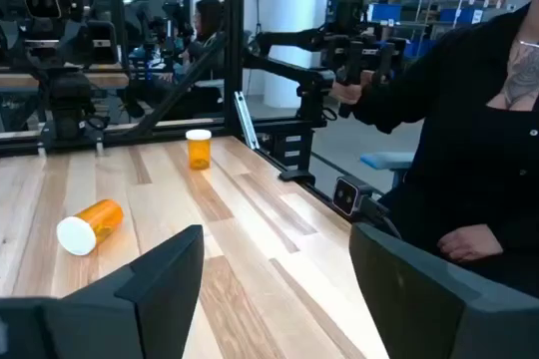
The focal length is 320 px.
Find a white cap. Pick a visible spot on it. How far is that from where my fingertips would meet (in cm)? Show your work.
Where the fingertips would meet: pixel (280, 239), depth ~ 11.0 cm
White cap: pixel (76, 235), depth ~ 36.0 cm
Forward = object depth - fingertip depth = 36.0 - 11.0 = 25.0 cm
Right of the fingertips ~ -20.5 cm
Down from the fingertips ~ 4.0 cm
Total distance = sqrt(forward**2 + right**2 + down**2) = sqrt(25.0**2 + (-20.5)**2 + 4.0**2) = 32.6 cm
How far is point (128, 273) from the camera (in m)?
0.071
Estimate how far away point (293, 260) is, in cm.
37.4
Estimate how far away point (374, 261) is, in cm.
8.9
